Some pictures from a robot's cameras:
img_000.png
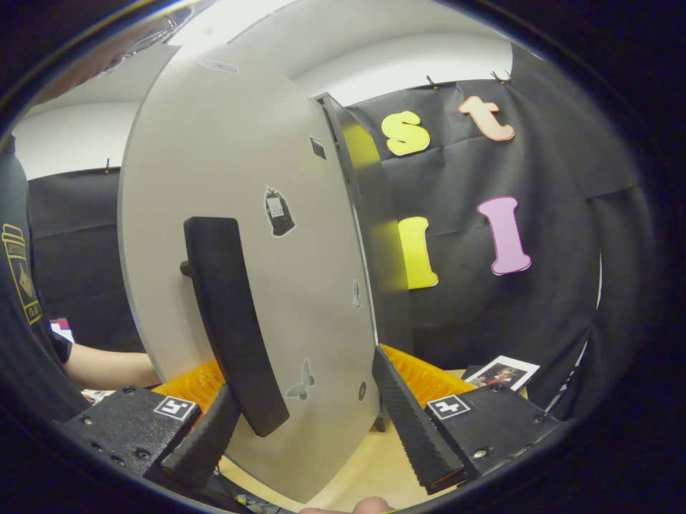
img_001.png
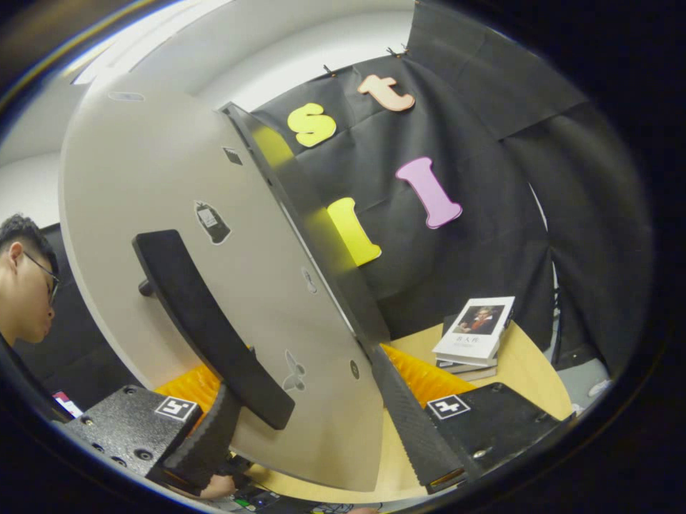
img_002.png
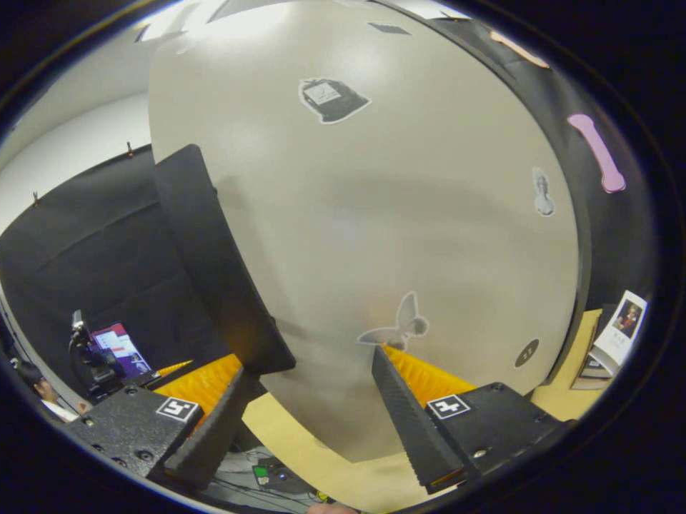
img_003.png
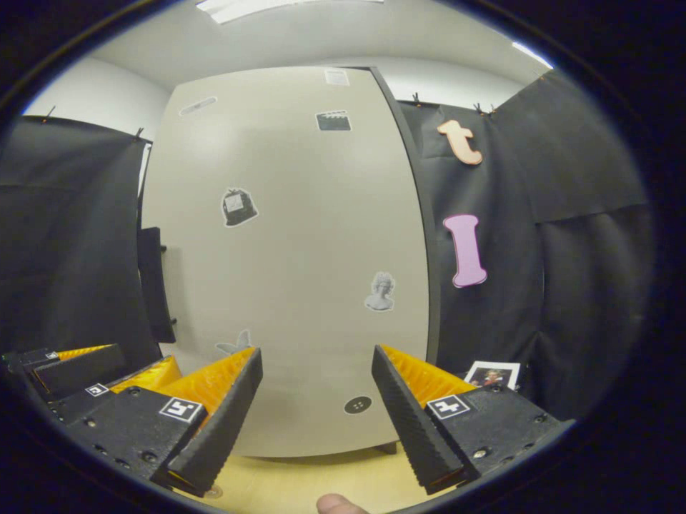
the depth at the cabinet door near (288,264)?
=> 25.4 cm
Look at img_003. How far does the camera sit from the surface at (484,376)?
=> 45.8 cm
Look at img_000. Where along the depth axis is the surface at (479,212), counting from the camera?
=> 75.5 cm
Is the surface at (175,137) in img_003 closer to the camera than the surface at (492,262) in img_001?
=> yes
